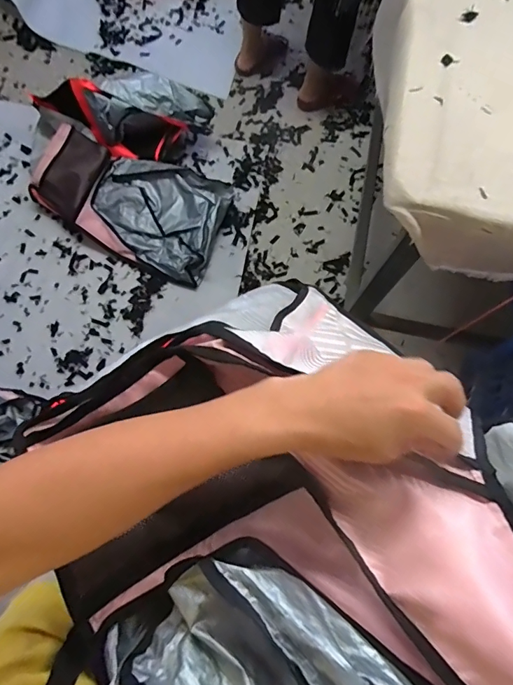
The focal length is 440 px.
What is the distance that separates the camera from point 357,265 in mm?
1074

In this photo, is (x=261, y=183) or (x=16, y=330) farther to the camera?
(x=261, y=183)

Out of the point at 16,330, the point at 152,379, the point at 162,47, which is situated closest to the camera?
the point at 152,379

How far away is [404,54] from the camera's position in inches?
22.85

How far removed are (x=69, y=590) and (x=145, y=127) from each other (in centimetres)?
119.1

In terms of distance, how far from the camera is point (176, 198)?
48.76 inches

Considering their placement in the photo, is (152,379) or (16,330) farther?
(16,330)

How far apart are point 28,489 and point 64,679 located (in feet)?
0.66

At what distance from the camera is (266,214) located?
1.31 metres

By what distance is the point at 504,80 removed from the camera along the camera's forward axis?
0.56 m

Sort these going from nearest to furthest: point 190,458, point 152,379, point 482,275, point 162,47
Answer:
point 190,458 → point 152,379 → point 482,275 → point 162,47

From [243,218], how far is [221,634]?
111.5 cm

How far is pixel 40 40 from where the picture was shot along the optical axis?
1425mm

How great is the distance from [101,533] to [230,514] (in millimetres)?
134

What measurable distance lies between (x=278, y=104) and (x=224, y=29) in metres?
0.40

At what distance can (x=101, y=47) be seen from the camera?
145.2 cm

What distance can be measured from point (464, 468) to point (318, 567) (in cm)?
15.5

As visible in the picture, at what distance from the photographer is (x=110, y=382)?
0.44 m

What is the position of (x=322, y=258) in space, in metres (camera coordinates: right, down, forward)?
(0.193, -0.248, 1.287)

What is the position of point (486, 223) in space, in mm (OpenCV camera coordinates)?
(264, -136, 503)

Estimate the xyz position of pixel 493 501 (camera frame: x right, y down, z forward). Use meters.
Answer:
(0.200, 0.134, 0.381)

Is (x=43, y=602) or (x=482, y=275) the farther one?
(x=482, y=275)

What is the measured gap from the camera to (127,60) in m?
1.46
